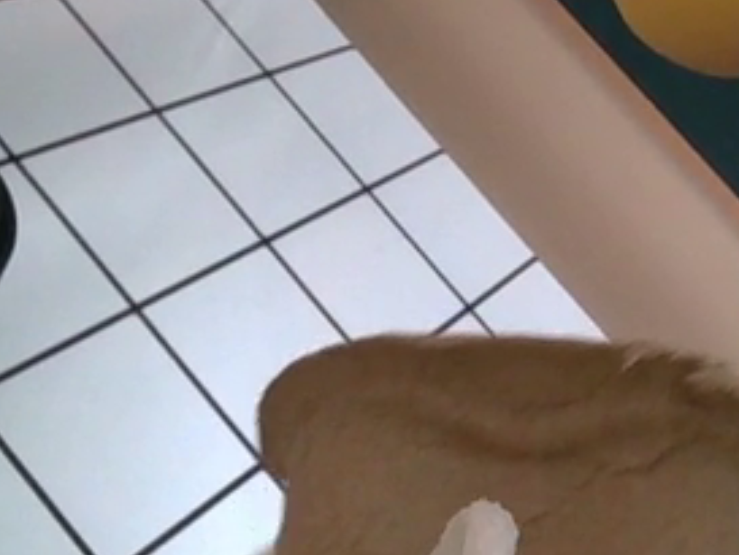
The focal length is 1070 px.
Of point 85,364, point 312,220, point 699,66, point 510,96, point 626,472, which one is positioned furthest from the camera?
point 510,96

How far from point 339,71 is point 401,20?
0.314 feet

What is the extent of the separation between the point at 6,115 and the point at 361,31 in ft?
1.108

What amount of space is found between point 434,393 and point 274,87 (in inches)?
22.70

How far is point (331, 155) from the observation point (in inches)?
27.08

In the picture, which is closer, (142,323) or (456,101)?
(142,323)

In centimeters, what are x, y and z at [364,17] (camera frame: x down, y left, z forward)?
(-19.9, 0.3, 82.6)

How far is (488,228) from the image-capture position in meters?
0.730

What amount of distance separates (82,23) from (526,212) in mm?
346

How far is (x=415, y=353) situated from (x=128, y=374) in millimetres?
394

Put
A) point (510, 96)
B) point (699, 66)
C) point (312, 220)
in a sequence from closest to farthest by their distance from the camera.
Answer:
1. point (312, 220)
2. point (699, 66)
3. point (510, 96)

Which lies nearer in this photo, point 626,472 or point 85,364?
point 626,472

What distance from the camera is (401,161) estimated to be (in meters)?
0.724

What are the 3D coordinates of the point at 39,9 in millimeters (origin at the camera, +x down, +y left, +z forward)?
(-153, 188, 623)

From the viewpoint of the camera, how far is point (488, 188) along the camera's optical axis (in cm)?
81.4

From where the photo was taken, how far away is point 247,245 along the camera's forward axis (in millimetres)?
605

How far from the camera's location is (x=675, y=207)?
0.738m

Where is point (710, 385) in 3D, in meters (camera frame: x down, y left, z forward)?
(0.012, -0.038, 0.116)

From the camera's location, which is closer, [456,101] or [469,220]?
[469,220]

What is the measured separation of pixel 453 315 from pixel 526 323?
6.0 centimetres

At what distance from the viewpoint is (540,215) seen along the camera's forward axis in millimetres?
797

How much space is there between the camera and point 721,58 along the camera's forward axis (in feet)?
2.258

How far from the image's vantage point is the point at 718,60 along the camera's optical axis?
69.0 centimetres
